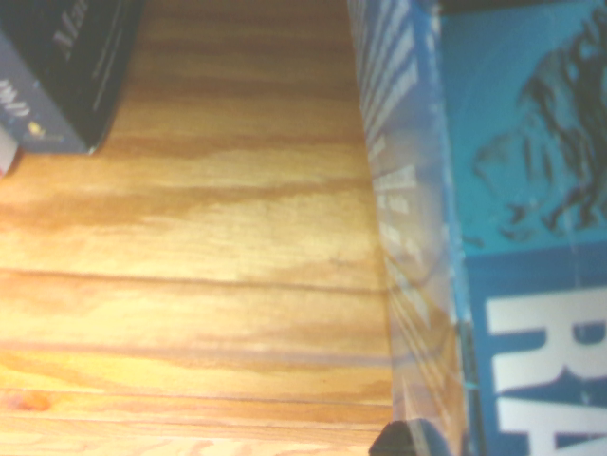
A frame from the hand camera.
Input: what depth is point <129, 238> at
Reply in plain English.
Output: From where the picture was taken, point <129, 238> is about 17.1 centimeters away.
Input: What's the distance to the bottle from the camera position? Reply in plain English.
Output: I don't see a bottle.
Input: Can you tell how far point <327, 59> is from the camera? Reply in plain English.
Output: From where the picture was taken, point <327, 59> is about 20.0 centimeters away.
